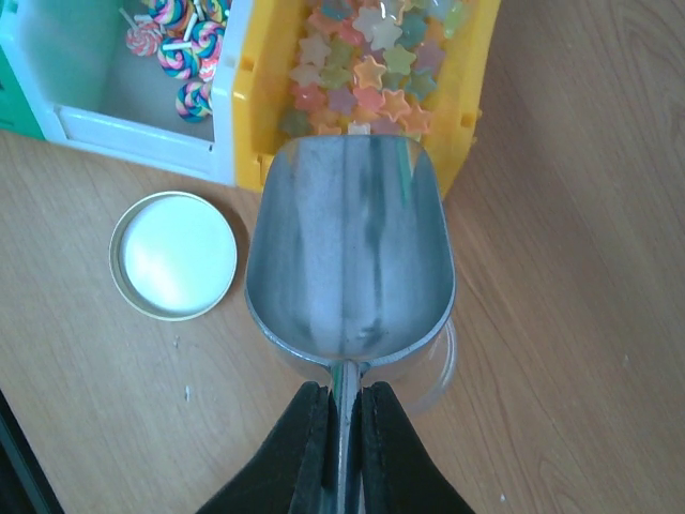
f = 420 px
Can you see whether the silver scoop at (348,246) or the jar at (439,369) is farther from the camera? The jar.
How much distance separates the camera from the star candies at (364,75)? It's about 273 mm away.
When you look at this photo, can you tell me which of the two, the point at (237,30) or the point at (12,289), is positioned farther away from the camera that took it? The point at (12,289), I'd say.
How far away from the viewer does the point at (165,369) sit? Maybe 289 mm.
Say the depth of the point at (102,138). It's roughly 247 mm from the lens.
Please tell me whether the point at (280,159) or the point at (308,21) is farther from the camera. My answer is the point at (308,21).
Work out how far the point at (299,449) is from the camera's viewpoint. 64 mm or so.
